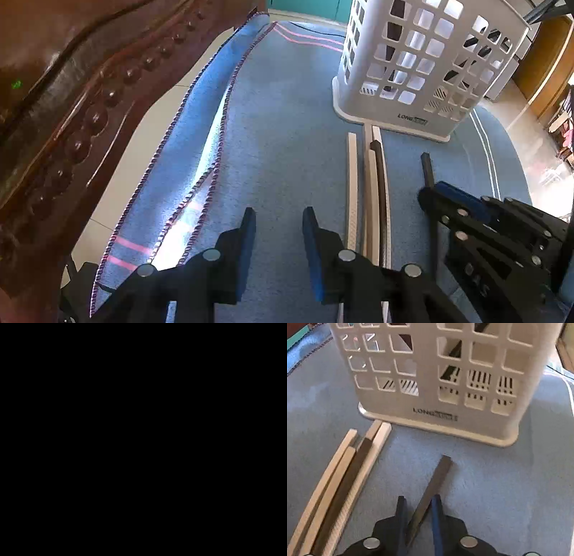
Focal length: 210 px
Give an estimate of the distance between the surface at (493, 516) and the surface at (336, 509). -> Approximately 9.7 centimeters.
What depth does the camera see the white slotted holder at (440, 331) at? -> Roughly 9.1 centimeters from the viewpoint.
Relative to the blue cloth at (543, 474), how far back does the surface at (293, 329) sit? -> About 2.6 centimeters further away.
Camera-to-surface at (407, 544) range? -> I'd say 10.8 centimeters.
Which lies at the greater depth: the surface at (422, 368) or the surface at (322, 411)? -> The surface at (322, 411), by depth.
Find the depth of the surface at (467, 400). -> About 12.5 centimeters from the camera.
